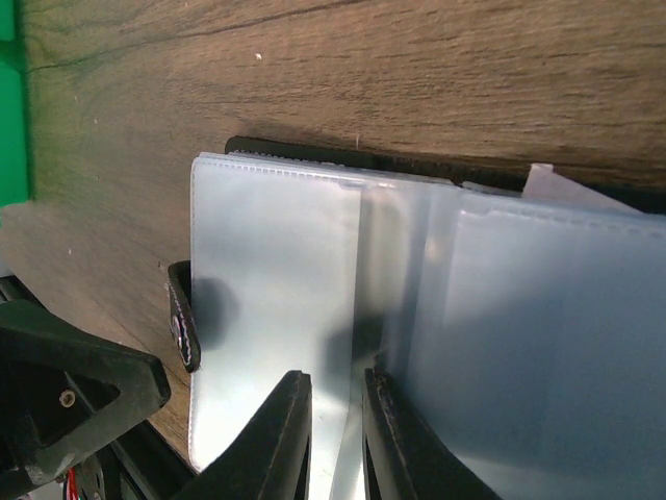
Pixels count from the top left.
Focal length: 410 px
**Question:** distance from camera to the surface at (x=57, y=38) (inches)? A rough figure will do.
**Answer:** 9

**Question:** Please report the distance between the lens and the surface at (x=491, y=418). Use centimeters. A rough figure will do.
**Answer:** 7

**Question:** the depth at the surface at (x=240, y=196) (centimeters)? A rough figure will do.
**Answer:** 10

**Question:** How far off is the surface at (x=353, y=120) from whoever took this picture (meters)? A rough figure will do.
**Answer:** 0.09

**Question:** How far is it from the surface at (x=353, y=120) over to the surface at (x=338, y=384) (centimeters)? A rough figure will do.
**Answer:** 6

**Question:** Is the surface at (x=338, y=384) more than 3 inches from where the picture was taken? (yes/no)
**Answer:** Yes.

